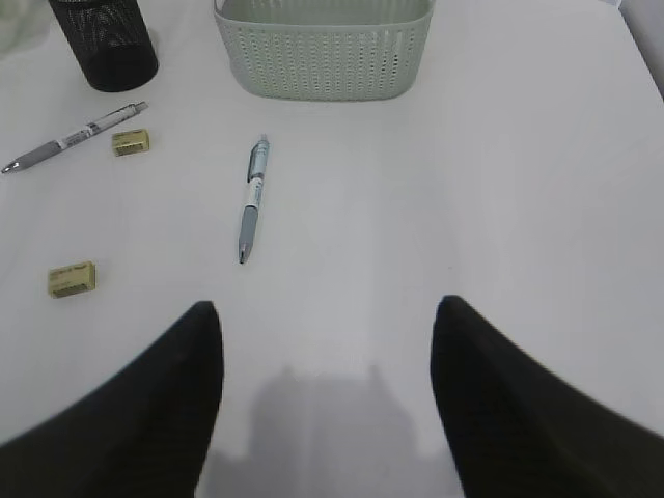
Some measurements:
### Does the end effector have to travel left to line up with the blue-and-white pen? Reply YES or NO.
YES

### Ignoring left-right and up-down, how far ahead of the fingers along the gripper's pointing direction is the blue-and-white pen?
Roughly 304 mm.

